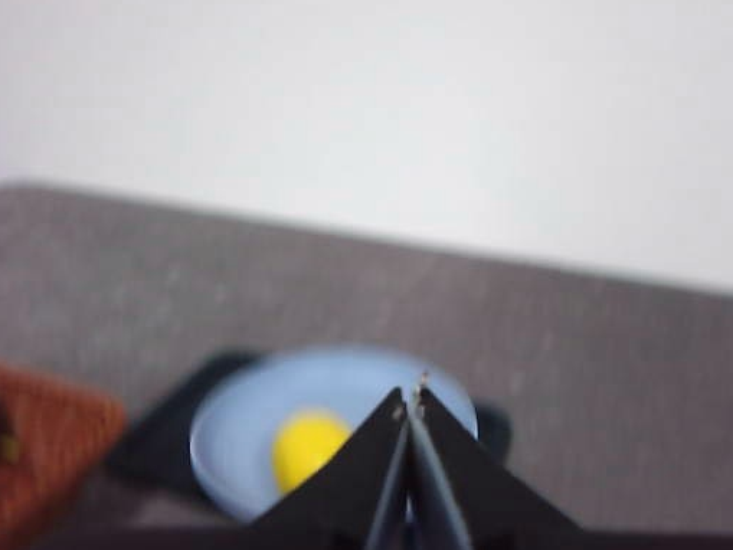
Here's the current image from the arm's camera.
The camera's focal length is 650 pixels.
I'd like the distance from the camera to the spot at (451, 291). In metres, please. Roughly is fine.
around 0.72 metres
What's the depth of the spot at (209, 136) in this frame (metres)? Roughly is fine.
around 0.91 metres
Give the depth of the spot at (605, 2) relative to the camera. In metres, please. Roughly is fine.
around 0.67 metres
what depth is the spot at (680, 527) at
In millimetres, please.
around 421 millimetres
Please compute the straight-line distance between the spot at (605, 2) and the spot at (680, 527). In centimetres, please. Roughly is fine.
around 52 centimetres
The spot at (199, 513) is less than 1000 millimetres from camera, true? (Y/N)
Y
